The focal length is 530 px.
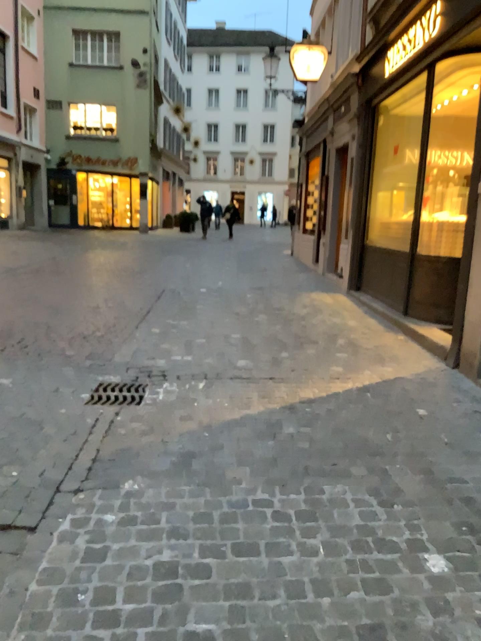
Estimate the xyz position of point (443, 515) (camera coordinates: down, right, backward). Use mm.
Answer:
(822, 828, -2170)

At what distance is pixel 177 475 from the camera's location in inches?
96.1

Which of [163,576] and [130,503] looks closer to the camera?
[163,576]

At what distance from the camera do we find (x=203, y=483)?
93.8 inches

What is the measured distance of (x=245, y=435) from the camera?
9.43 feet

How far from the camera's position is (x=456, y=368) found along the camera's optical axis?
4047mm

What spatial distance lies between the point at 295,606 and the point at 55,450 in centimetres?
147

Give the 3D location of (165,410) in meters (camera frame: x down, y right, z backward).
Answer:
(0.58, -0.44, -3.19)

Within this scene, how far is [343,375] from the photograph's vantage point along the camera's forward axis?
3.82 meters

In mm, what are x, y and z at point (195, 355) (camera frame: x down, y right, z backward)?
(335, -350, -4246)

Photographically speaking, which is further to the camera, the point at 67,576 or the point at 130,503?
the point at 130,503

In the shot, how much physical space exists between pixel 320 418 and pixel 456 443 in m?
0.73

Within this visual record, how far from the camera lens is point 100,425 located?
2957 millimetres

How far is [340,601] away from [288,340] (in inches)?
120

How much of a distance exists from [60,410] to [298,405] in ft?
4.65

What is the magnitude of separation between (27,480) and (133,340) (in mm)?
2283

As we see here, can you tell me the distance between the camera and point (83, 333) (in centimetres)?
472

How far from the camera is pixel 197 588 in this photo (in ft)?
5.73

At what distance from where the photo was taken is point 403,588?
178cm

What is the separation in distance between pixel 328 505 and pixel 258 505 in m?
0.29
